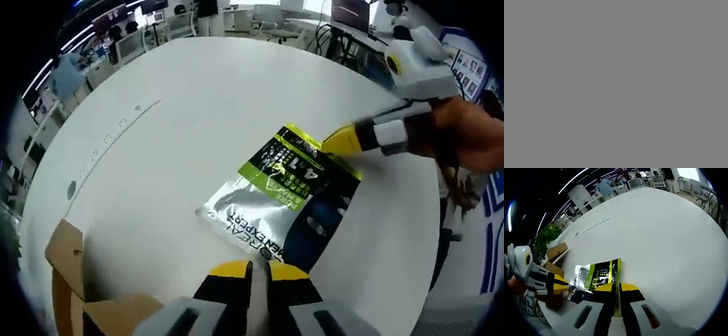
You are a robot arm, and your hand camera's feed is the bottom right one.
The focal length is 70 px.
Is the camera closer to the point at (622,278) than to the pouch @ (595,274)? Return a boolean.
True
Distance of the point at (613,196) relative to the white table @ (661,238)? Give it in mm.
~2631 millimeters
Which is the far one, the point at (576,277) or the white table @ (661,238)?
The point at (576,277) is the farther one.
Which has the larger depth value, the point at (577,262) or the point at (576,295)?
I'd go with the point at (577,262).
